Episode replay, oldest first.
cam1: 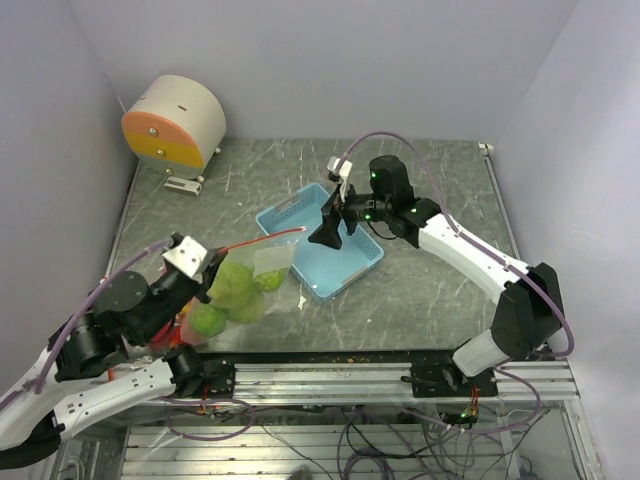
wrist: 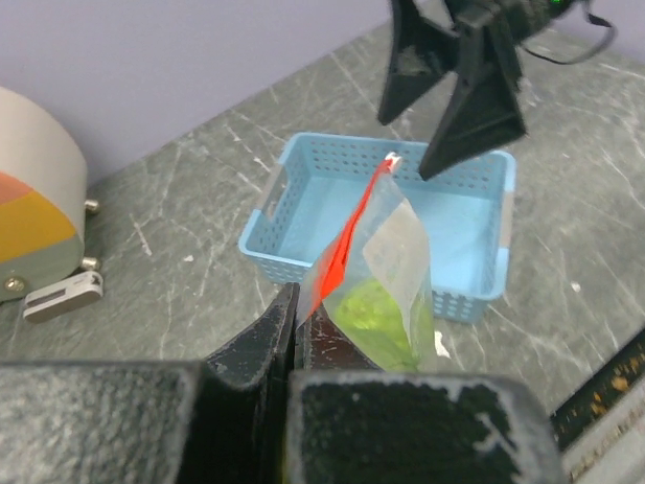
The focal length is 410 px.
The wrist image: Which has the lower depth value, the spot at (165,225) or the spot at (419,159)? The spot at (419,159).
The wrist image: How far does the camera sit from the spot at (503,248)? 424 millimetres.
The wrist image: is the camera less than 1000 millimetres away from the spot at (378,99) Yes.
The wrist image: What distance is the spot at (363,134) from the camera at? 681 millimetres.
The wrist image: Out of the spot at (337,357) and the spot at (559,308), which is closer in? The spot at (337,357).
